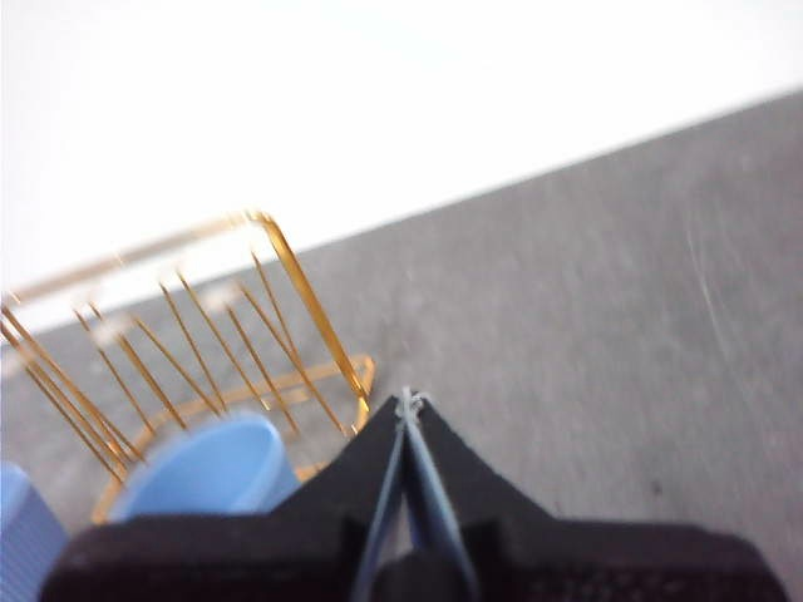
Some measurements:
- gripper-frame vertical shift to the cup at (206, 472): Down by 13cm.
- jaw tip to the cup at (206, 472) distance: 22cm.
